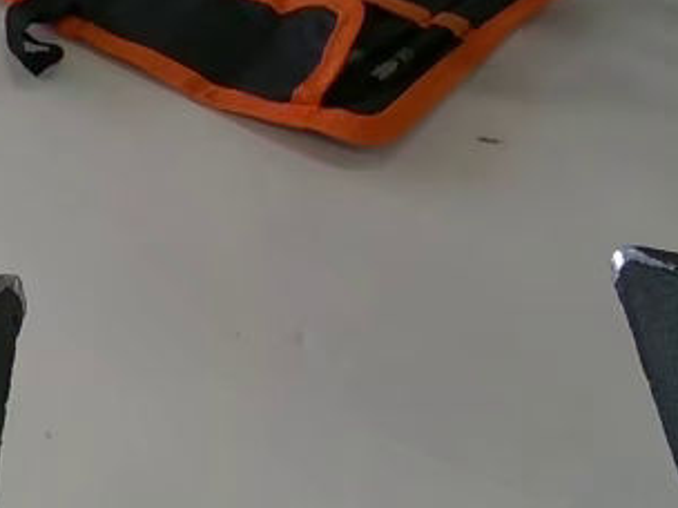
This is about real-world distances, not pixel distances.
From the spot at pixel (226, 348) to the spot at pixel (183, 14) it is 15 cm.
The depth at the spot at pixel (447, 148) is 30 cm.
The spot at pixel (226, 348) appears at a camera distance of 22 cm.
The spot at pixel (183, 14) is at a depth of 32 cm.
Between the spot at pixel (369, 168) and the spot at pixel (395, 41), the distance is 6 cm.
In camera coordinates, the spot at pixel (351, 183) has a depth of 28 cm.
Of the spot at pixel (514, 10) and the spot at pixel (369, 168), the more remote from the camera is the spot at pixel (514, 10).
